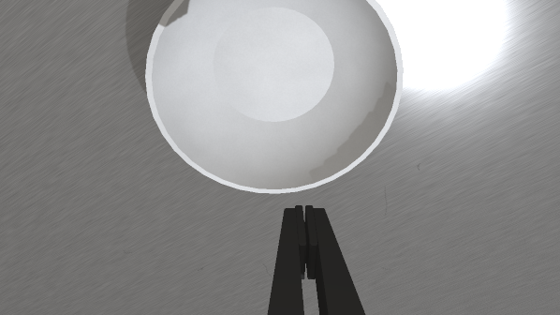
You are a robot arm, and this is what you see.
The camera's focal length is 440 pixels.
the bowl near (273, 82) range from camera (cm)	24.8
sensor-to-surface at (60, 212) distance (cm)	30.1
3D distance between the bowl near (273, 82) and the surface at (487, 69) (cm)	12.2
point-to-point distance the surface at (208, 106)–the surface at (468, 201) (cm)	19.1
straight-line distance the surface at (60, 212) to the surface at (33, 112) (cm)	7.8
